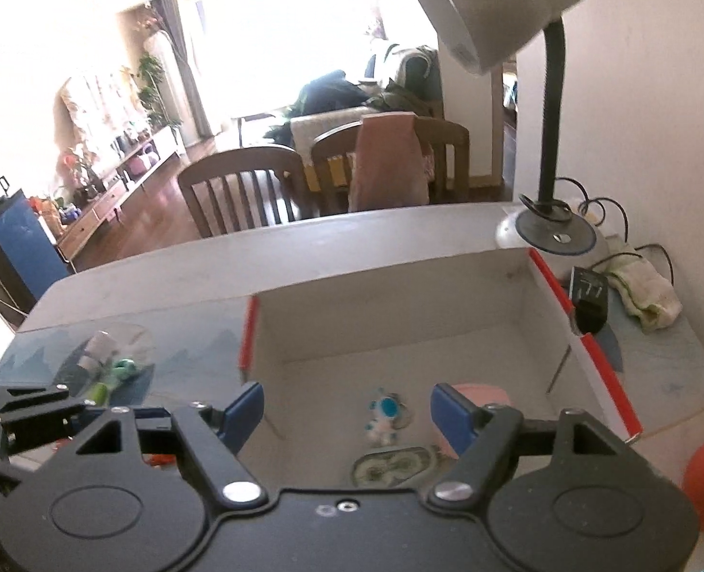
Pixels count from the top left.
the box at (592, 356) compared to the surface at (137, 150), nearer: the box at (592, 356)
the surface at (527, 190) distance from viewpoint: 949 mm
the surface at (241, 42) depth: 3612 mm
